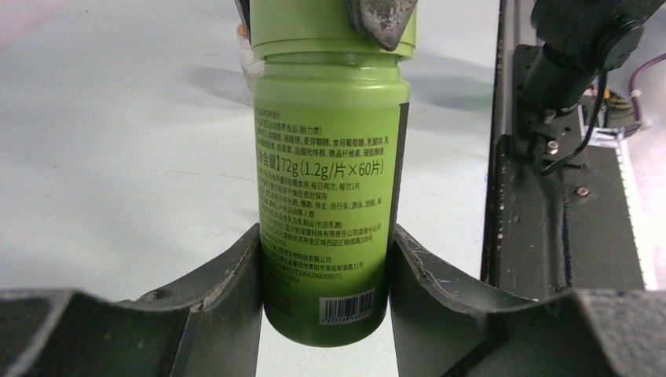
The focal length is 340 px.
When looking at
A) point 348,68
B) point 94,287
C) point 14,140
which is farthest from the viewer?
point 14,140

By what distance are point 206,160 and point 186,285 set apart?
321mm

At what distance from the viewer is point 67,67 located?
0.478 m

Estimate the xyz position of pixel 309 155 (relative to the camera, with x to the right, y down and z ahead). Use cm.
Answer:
(-0.7, -0.9, 9.4)

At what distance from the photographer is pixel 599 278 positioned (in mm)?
290

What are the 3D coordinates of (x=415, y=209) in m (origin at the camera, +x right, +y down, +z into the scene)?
(0.080, 0.020, 0.338)

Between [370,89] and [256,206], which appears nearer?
[370,89]

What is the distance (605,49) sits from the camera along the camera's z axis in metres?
0.292

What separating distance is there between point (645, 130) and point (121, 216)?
1.905 feet

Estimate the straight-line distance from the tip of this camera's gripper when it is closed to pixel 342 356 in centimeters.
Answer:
16.4

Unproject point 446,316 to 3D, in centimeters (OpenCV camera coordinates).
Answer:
(2.1, 2.4, 6.4)

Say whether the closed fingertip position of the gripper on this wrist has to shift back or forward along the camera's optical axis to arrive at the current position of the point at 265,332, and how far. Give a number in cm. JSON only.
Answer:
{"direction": "forward", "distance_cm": 12.9}

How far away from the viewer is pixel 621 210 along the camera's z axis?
32.5 centimetres

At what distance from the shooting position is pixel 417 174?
0.361 metres

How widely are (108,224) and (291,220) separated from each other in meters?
0.320

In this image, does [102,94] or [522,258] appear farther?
[102,94]

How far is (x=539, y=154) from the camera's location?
35.7 cm

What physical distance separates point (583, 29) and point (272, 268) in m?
0.344

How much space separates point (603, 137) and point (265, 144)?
43.0 centimetres

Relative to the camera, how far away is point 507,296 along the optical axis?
7.1 centimetres

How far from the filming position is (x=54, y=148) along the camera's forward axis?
1.295ft

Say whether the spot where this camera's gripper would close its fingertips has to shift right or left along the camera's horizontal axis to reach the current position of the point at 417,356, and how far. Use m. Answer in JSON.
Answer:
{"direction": "right", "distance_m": 0.023}

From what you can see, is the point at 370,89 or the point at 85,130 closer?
the point at 370,89

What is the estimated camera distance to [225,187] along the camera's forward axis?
0.358m

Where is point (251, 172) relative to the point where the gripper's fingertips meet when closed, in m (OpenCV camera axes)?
(-0.089, -0.037, 0.218)

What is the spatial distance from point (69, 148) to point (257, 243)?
15.85 inches

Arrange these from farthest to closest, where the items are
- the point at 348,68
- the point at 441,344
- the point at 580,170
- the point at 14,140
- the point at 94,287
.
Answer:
the point at 14,140 > the point at 580,170 > the point at 94,287 > the point at 348,68 > the point at 441,344
